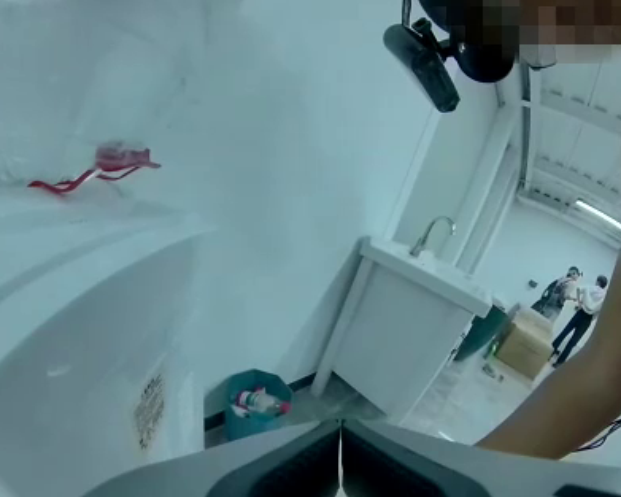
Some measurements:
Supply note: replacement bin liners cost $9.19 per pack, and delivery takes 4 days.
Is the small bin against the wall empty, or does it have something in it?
It has some rubbish in it.
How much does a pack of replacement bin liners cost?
A pack of replacement bin liners costs $9.19.
Q: distance between the surface at (386, 110) and the surface at (472, 269)? In cm, please.
Roughly 384.2 centimeters in a straight line.
need distance the teal bin @ (250, 400) to the white cabinet @ (410, 331)
In cm, please.
Somewhere around 63.0 centimeters.
Is the white cabinet @ (410, 331) in front of the teal bin @ (250, 400), as seen from the camera?
no
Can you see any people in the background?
Yes, in the far background.
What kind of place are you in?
You are in an indoor room with pale walls and a sink unit along one side.
